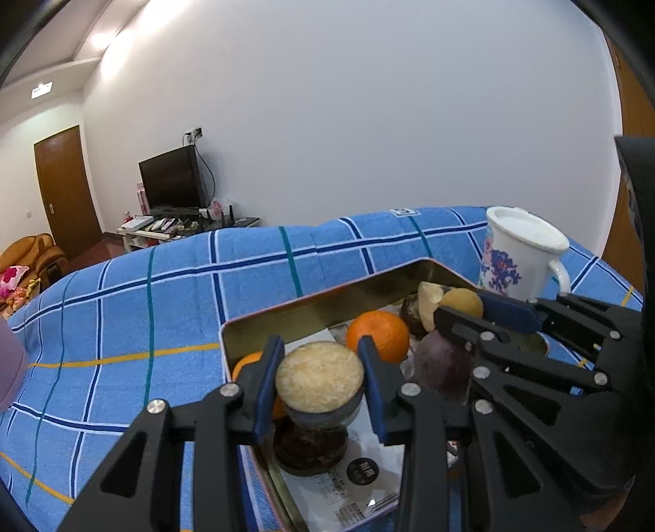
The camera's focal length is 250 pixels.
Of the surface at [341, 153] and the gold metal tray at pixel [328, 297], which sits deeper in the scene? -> The surface at [341, 153] is the more distant one.
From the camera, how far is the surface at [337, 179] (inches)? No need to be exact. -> 47 inches.
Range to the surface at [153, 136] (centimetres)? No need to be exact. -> It's 152 centimetres away.
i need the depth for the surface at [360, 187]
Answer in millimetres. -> That's 1154 millimetres.
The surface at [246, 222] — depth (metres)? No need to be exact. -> 1.46 metres, roughly.
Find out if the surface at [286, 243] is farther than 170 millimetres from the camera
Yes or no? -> Yes.
